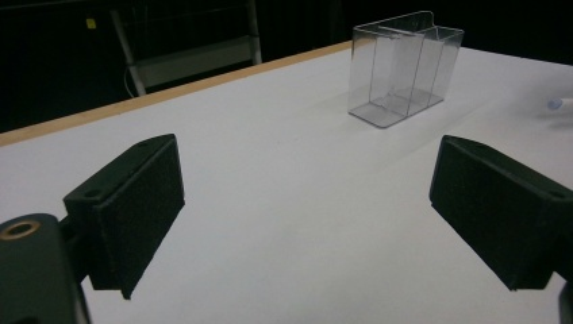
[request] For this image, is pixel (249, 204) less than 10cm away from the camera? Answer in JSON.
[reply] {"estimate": false}
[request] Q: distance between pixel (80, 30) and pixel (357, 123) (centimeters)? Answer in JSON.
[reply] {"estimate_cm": 148.3}
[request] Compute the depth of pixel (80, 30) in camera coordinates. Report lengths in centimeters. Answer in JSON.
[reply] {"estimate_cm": 129.9}
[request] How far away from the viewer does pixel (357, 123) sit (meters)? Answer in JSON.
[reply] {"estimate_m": 0.355}
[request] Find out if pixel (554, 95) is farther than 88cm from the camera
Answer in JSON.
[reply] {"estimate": false}
